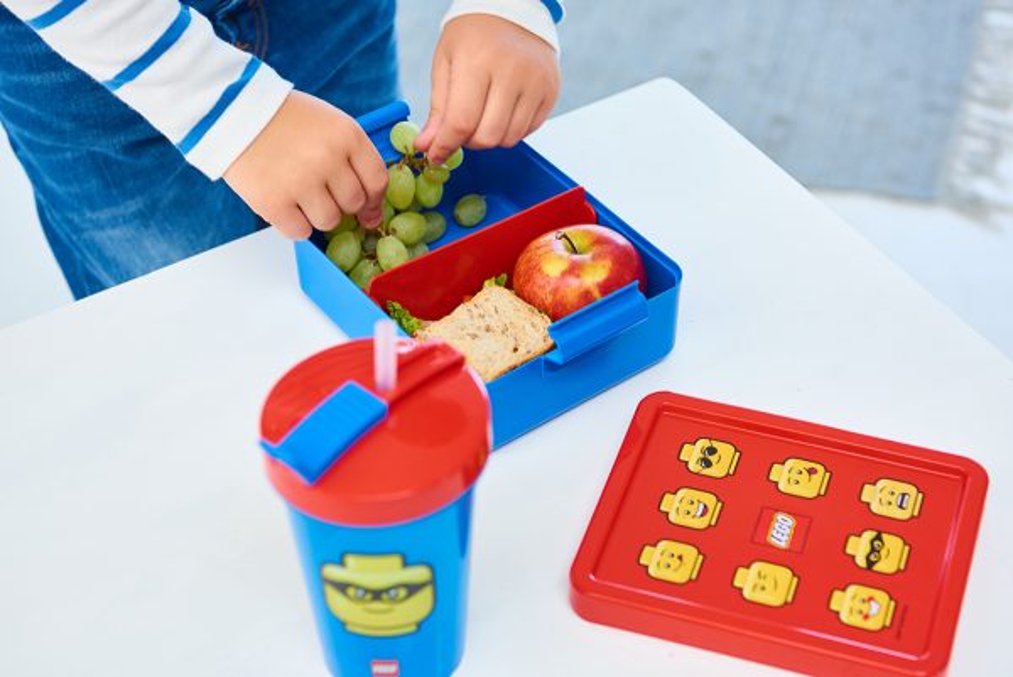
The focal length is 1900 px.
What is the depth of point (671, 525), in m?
0.897
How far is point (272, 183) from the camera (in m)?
0.997
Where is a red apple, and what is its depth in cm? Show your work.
Location: (574, 269)
Edge pixels: (514, 282), (639, 255)
Apparent size = sqrt((639 - 514)^2 + (282 - 255)^2) = 128 px
Physical size ≈ 6.6 cm
Depth = focal length * physical size / apparent size = 1900 * 6.6 / 128 = 98.0 cm
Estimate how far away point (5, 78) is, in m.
1.117
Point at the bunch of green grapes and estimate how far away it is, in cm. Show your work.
Location: (402, 213)
Edge pixels: (348, 276), (460, 149)
Apparent size = sqrt((460 - 348)^2 + (276 - 149)^2) = 169 px
Physical size ≈ 9.4 cm
Depth = focal length * physical size / apparent size = 1900 * 9.4 / 169 = 105.7 cm
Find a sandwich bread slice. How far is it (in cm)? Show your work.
Location: (493, 331)
Edge pixels: (419, 330), (547, 333)
Apparent size = sqrt((547 - 419)^2 + (333 - 330)^2) = 128 px
Physical size ≈ 6.6 cm
Depth = focal length * physical size / apparent size = 1900 * 6.6 / 128 = 98.0 cm
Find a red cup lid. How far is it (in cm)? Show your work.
Location: (395, 444)
Edge pixels: (265, 454), (488, 419)
Apparent size = sqrt((488 - 265)^2 + (454 - 419)^2) = 226 px
Physical size ≈ 9.0 cm
Depth = focal length * physical size / apparent size = 1900 * 9.0 / 226 = 75.7 cm
